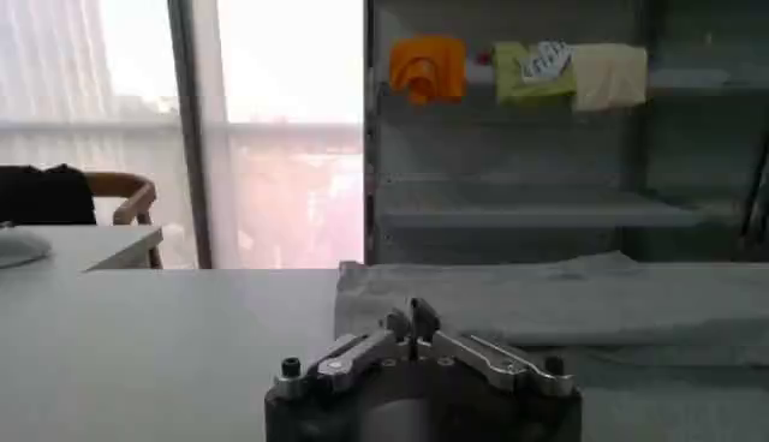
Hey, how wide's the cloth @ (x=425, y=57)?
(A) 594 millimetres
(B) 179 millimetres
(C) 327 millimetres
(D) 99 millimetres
(B)
